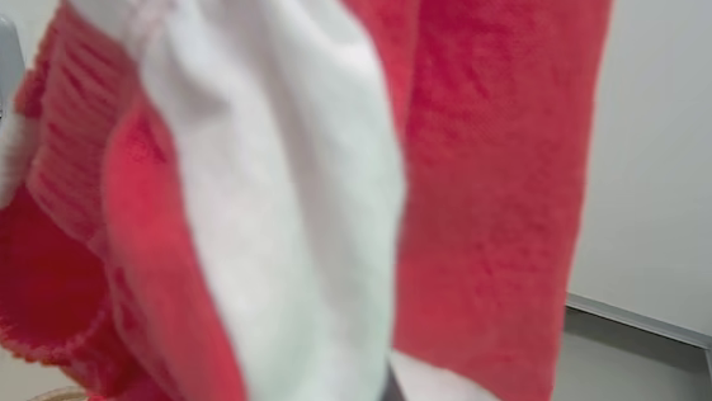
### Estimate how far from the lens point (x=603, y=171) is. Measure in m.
0.637 m

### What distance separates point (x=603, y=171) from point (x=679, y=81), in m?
0.109 m

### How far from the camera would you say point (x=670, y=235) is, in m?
0.657 m

